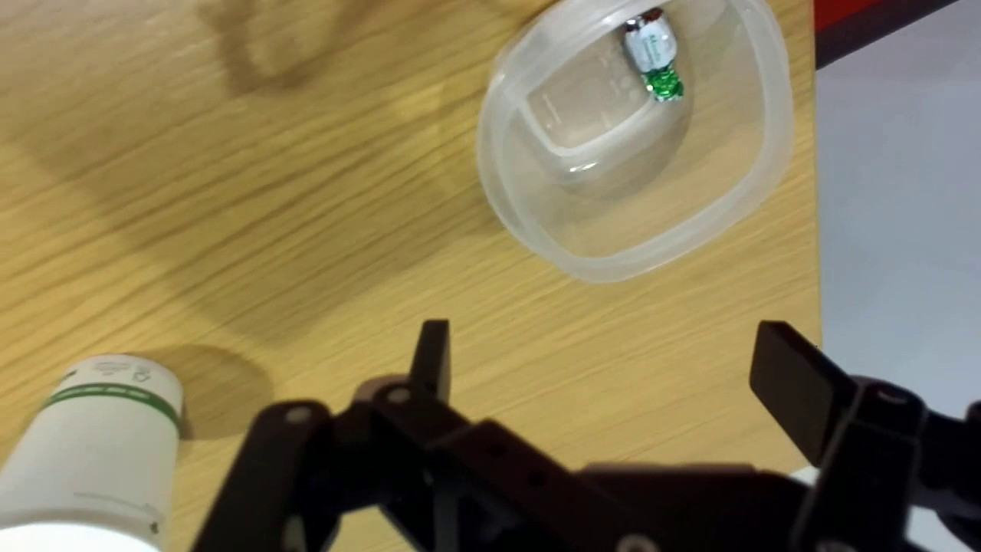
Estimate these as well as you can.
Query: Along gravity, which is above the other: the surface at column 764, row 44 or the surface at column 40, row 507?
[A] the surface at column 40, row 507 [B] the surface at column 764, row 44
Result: A
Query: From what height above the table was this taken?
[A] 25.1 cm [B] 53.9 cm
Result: A
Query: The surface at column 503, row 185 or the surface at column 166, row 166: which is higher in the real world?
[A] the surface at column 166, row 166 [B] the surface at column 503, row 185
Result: B
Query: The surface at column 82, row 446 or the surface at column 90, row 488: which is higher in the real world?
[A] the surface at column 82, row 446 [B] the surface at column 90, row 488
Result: B
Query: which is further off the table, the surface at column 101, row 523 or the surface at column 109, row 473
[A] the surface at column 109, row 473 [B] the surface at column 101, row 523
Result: B
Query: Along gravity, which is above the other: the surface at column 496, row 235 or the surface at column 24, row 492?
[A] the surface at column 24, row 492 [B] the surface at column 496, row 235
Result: A
